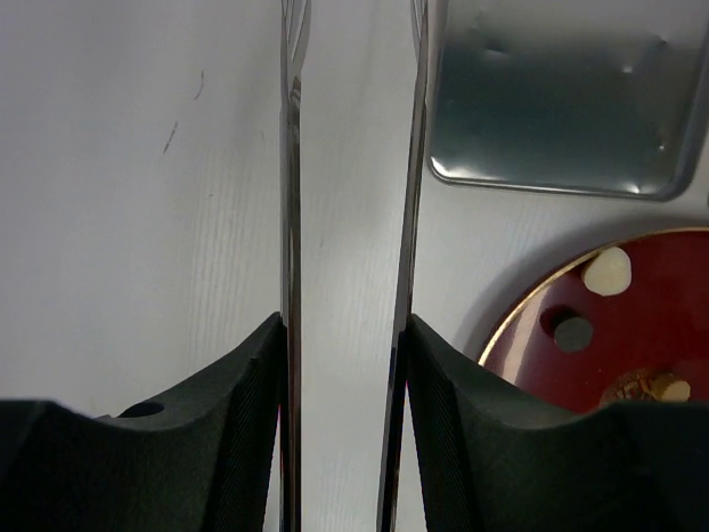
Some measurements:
* **viewer distance to point 164,171:** 315 millimeters.
* **viewer distance to the cream chocolate at 610,271:** 310 millimeters.
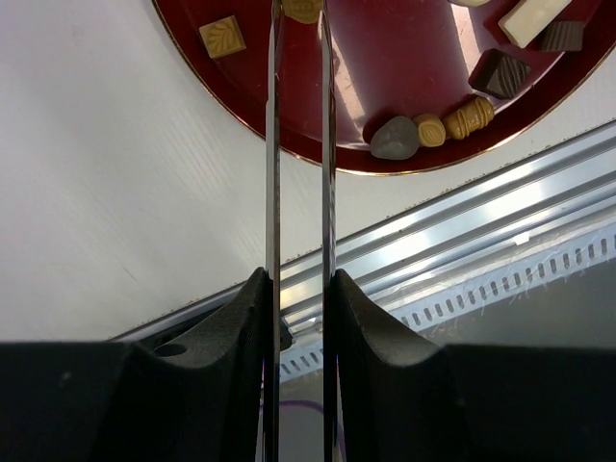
* **viewer distance to the plate at 385,67:** 254 millimeters.
* **viewer distance to point 567,307:** 368 millimeters.
